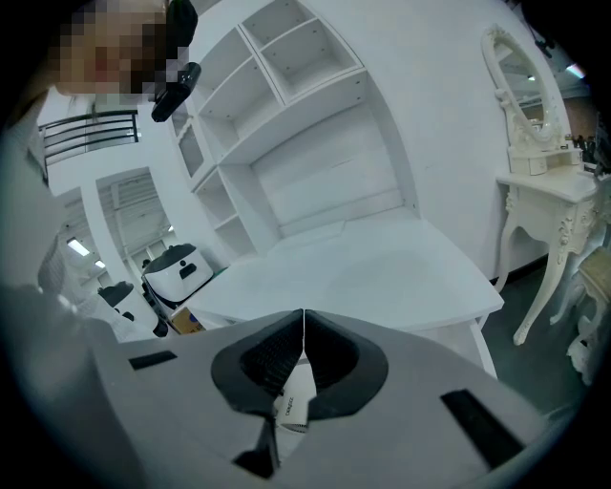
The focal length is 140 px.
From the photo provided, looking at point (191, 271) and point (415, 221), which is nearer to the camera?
point (415, 221)

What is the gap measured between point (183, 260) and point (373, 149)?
1514 mm

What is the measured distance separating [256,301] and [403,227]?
0.501m

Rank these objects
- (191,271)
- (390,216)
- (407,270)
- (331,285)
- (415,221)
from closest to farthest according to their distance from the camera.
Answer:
(407,270)
(331,285)
(415,221)
(390,216)
(191,271)

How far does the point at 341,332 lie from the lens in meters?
0.072

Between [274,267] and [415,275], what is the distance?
17.63 inches

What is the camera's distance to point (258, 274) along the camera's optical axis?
1.762ft

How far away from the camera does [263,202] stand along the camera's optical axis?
0.800 metres

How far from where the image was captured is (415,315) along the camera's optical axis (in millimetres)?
167

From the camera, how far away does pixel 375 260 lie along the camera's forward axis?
1.093 ft

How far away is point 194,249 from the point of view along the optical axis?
3.737 ft

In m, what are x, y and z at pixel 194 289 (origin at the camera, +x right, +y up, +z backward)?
(-0.929, -0.398, -1.001)

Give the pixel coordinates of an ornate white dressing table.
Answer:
[543,181]

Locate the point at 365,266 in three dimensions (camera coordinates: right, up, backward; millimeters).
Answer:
(144, -59, -329)

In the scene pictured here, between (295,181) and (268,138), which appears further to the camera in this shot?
(295,181)

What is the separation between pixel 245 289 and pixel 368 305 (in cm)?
38.9

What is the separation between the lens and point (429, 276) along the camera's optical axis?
21.3 cm

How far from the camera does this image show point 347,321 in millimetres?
85
